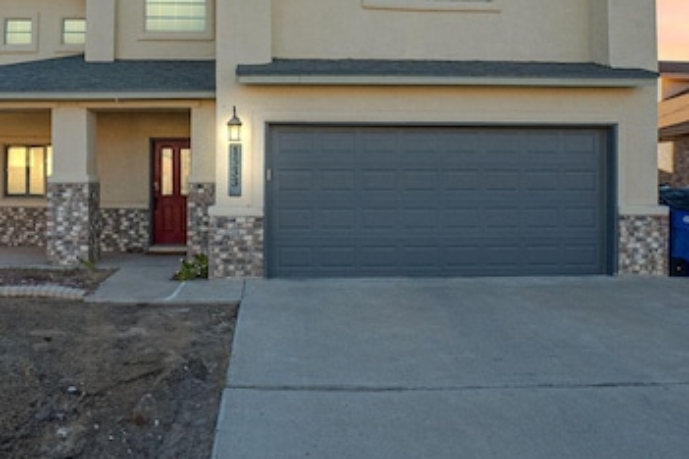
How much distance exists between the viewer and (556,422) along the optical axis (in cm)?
432

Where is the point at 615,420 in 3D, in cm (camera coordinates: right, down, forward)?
(179, 126, 437)

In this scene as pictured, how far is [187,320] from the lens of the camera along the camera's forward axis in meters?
6.76

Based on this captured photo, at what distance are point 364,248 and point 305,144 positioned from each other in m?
1.75

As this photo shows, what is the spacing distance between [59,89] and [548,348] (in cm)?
840

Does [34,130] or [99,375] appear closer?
[99,375]

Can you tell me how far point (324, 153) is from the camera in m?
8.96

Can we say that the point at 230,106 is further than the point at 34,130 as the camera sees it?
No

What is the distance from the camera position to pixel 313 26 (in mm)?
9181

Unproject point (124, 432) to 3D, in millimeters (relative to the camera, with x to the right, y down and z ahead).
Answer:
(-1443, 1313, 4025)

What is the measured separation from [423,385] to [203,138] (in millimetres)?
6769

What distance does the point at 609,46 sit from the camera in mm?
9343

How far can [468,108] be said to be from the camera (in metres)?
9.02

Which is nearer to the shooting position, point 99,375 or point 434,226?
point 99,375

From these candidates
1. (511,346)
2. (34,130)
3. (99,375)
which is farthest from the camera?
(34,130)

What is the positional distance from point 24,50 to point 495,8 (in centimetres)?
1000

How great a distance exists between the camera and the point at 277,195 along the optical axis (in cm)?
890

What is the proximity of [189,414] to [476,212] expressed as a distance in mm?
5969

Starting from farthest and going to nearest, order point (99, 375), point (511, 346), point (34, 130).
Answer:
point (34, 130), point (511, 346), point (99, 375)

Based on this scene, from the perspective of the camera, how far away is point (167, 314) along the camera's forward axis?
7.02m

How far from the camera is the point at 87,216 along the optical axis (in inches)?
407

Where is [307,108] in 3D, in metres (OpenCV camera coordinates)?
(-0.55, -1.77, 8.76)

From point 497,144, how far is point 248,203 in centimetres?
380
